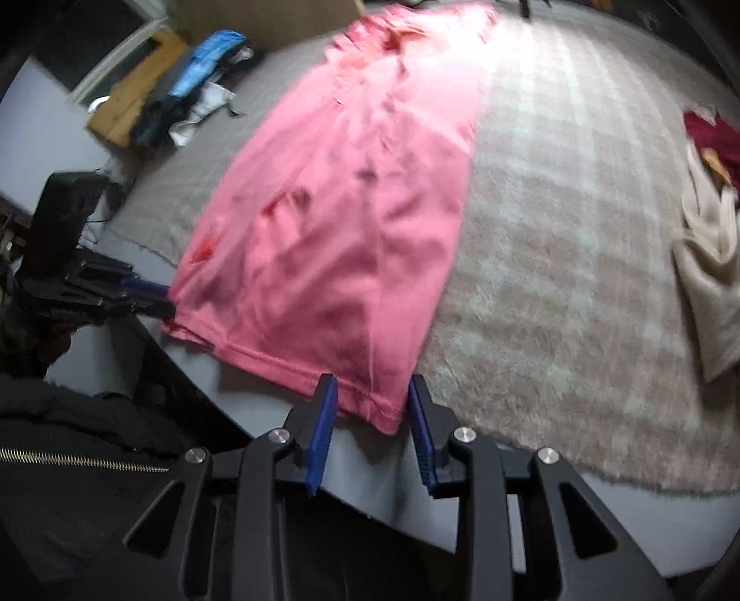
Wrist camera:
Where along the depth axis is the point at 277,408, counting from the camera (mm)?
Looks like 135 millimeters.
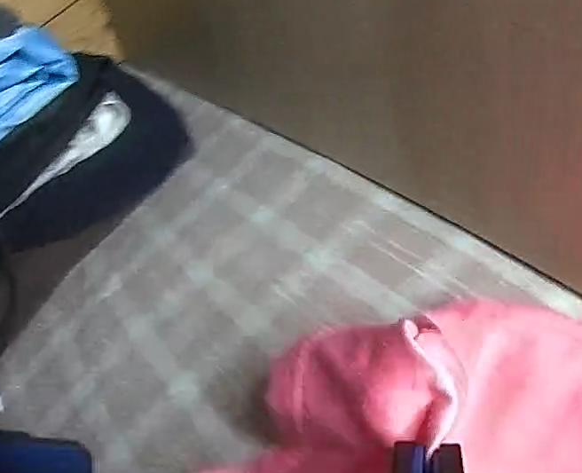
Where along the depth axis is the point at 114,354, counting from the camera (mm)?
Looks like 225 millimeters.
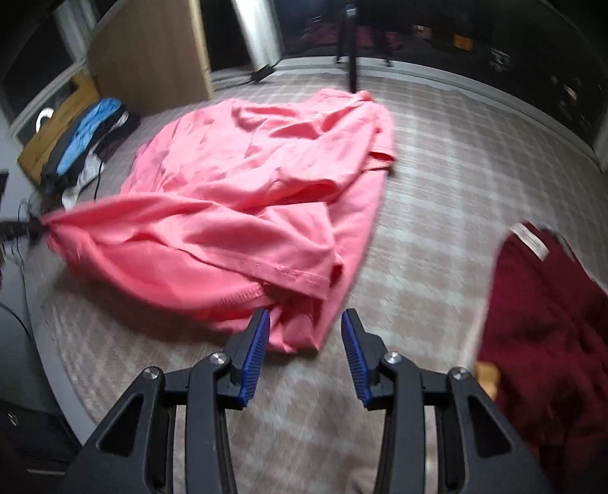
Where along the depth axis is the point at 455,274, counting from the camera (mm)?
Looks like 150 millimeters.
